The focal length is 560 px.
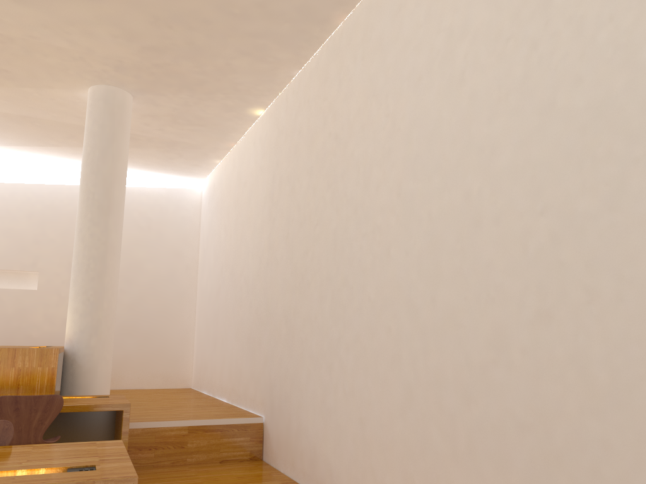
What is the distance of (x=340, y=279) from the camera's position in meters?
3.86

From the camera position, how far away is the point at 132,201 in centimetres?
858

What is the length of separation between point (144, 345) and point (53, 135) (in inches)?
127

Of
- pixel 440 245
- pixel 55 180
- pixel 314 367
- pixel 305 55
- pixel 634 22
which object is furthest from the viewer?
pixel 55 180

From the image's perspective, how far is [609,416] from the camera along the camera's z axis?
6.02 feet

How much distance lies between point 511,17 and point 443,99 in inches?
21.4

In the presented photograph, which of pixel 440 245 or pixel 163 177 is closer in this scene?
pixel 440 245

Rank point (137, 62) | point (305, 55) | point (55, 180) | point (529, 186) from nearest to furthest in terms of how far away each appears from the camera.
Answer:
point (529, 186) < point (305, 55) < point (137, 62) < point (55, 180)

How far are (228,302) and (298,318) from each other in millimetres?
2414

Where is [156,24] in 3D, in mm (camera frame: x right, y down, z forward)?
(-1313, -1716, 4418)

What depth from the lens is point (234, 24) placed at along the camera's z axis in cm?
433

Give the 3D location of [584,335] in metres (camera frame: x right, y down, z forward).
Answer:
(0.91, 0.33, 1.95)

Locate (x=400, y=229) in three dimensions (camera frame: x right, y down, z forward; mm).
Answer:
(441, -73, 3168)

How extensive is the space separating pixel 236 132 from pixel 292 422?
3606 mm

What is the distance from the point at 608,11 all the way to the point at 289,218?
10.9 ft

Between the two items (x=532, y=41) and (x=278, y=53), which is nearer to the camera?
(x=532, y=41)

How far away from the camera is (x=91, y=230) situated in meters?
5.25

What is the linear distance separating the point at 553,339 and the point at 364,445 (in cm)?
165

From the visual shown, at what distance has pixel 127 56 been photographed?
16.3 ft

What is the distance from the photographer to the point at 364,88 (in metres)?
3.76

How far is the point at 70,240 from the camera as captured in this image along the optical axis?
26.7ft

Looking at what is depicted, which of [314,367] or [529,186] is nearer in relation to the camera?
[529,186]

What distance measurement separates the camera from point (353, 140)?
3.85 metres
